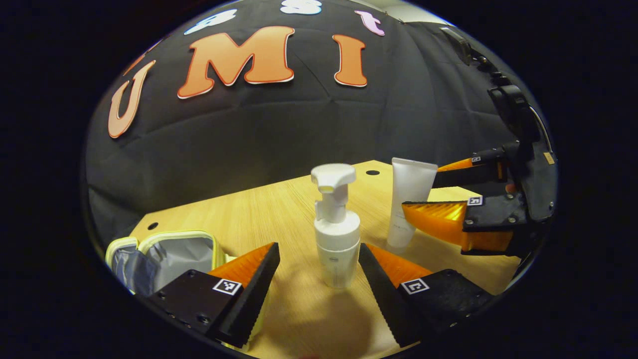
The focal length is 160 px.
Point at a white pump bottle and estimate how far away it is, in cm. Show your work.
Position in the image: (336, 229)
Opposite edges: (314, 227), (360, 224)
Size in pixels = √((360 − 314)² + (227 − 224)²) = 46 px
Physical size ≈ 4.0 cm
Depth = focal length × physical size ÷ size in pixels = 160 × 4.0 ÷ 46 = 13.9 cm
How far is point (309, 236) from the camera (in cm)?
31.2
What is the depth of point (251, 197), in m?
0.50
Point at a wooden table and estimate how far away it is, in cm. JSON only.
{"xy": [279, 209], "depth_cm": 42.2}
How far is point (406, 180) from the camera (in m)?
0.17
